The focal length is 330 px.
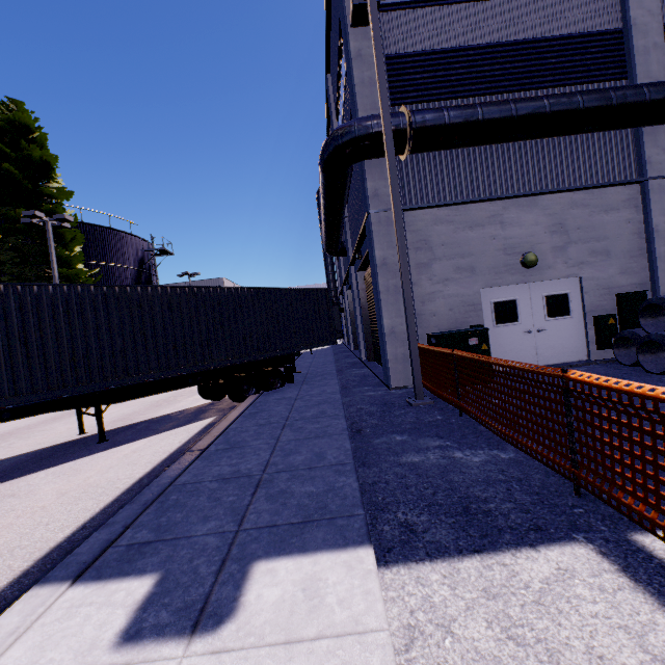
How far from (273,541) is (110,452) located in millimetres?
6095

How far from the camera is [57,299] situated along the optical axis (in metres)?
7.15

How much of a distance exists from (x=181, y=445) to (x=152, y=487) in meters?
2.87

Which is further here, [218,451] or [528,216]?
[528,216]

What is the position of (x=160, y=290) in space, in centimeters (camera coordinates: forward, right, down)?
(881, -456, -112)

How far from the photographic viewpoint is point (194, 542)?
3115 millimetres

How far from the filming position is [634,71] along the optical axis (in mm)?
9492

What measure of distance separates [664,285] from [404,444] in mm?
9924

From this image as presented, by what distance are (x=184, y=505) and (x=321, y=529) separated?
1813 mm

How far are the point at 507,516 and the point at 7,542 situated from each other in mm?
5729

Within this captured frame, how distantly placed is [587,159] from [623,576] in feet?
37.2

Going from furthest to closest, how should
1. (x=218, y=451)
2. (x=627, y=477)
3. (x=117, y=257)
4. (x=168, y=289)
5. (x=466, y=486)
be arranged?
1. (x=117, y=257)
2. (x=168, y=289)
3. (x=218, y=451)
4. (x=466, y=486)
5. (x=627, y=477)

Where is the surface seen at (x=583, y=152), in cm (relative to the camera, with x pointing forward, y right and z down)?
(969, 731, -525)

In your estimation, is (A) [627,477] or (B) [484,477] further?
(B) [484,477]

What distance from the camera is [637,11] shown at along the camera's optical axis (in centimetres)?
945

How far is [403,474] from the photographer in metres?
4.29

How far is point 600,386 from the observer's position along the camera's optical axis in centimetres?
286

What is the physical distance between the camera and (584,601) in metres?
2.19

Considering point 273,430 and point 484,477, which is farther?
point 273,430

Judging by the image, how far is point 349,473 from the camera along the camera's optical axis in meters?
4.18

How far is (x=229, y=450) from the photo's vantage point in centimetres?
561

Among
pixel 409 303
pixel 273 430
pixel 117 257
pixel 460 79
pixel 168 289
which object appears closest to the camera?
pixel 273 430

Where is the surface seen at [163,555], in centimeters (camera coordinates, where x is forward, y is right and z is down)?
(299, -152, 200)
